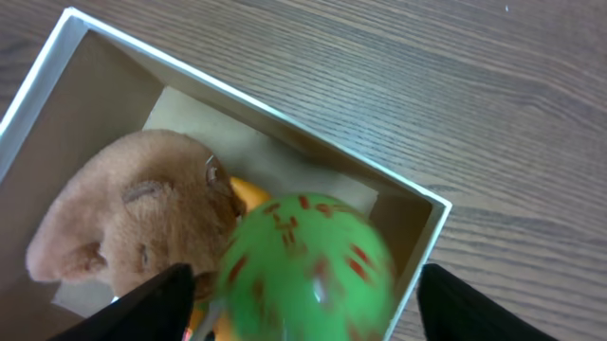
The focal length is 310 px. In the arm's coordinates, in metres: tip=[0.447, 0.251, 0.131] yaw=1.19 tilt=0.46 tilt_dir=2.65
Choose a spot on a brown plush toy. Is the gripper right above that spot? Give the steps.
Brown plush toy: pixel (146, 208)
Where the gripper would land: (290, 220)
Gap right in the image ≈ -0.065 m
Gap up in the image ≈ 0.017 m
Image right, in the arm's axes = (cos(yaw), sin(yaw)) = (cos(1.19), sin(1.19)) = (0.372, 0.928)
Image up, in the arm's axes = (-sin(yaw), cos(yaw)) = (-0.928, 0.372)
Move = gap right × image right + gap up × image up = -0.065 × (0.372, 0.928) + 0.017 × (-0.928, 0.372) = (-0.040, -0.054) m
Target = tip + move = (0.447, 0.251) + (-0.040, -0.054) = (0.407, 0.197) m
Length of the move = √((-0.040)² + (-0.054)²) = 0.067 m
Lined up (within 0.02 m)? 0.067 ≥ 0.02, so no
